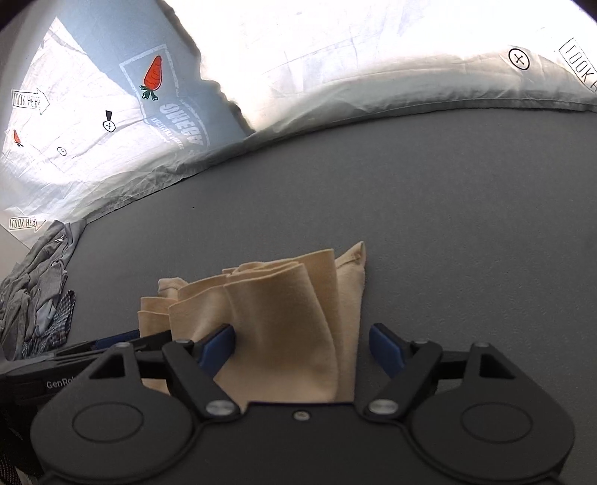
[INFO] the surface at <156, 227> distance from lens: 35 cm.
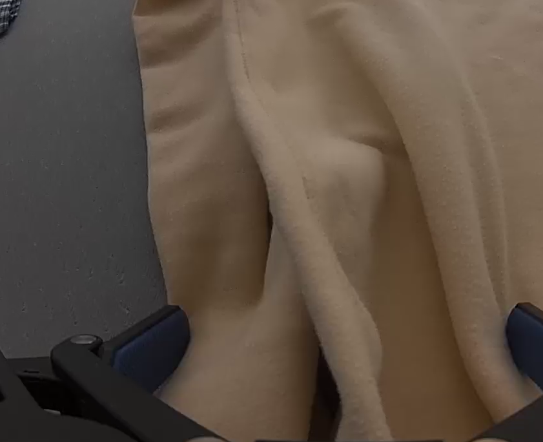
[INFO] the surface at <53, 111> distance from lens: 23 cm.
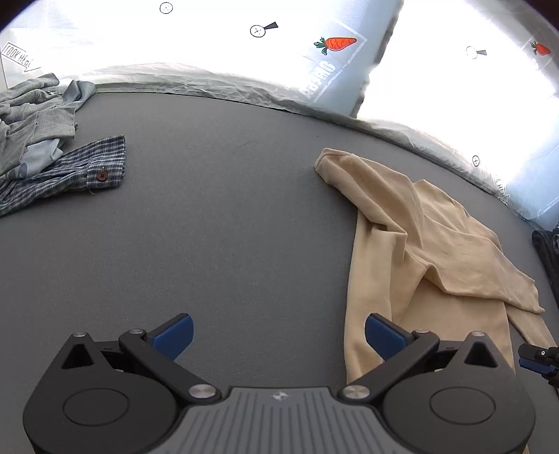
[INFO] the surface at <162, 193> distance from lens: 26 cm.
